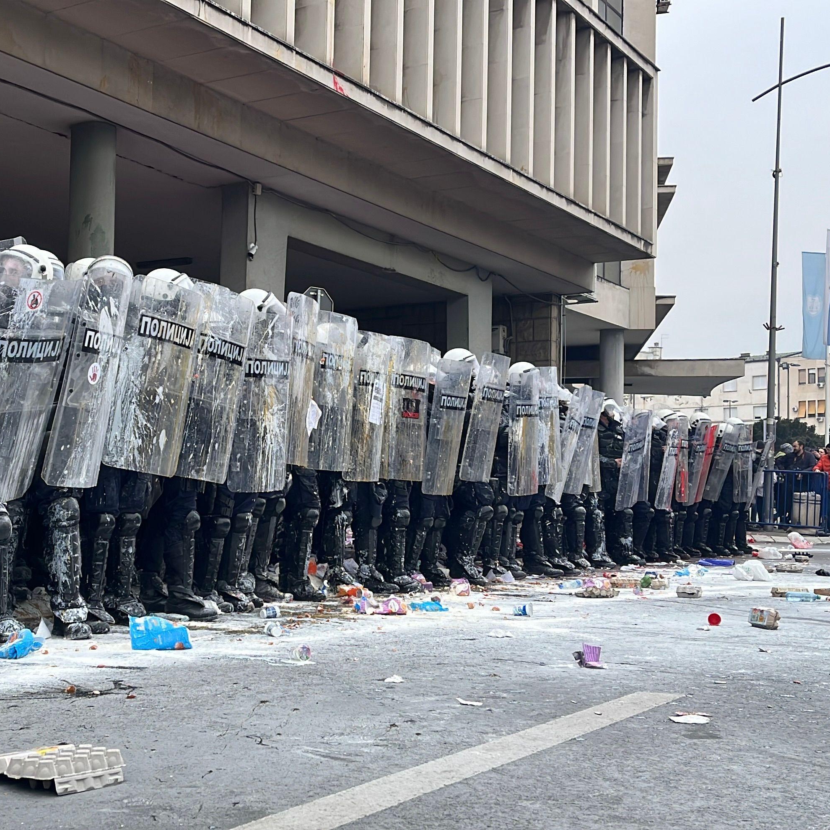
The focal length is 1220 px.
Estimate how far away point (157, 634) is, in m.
6.512
